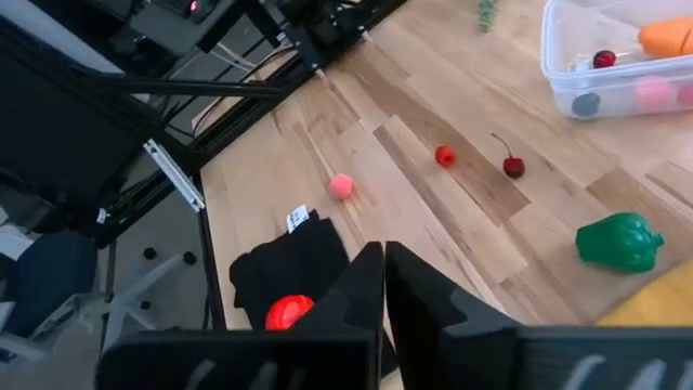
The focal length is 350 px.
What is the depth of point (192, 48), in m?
0.899
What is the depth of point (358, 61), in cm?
61.9
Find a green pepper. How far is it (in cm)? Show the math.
Pixel: (617, 243)
Endpoints: (612, 268), (627, 212)
Size in pixels = √((627 - 612)² + (268 - 212)²) = 58 px
Physical size ≈ 4.6 cm
Distance = focal length · physical size / size in pixels = 350 · 4.6 / 58 = 27.8 cm
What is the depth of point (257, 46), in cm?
245.9
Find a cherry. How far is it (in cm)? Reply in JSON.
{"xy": [513, 164], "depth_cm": 37.8}
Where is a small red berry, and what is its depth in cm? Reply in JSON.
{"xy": [446, 156], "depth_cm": 42.3}
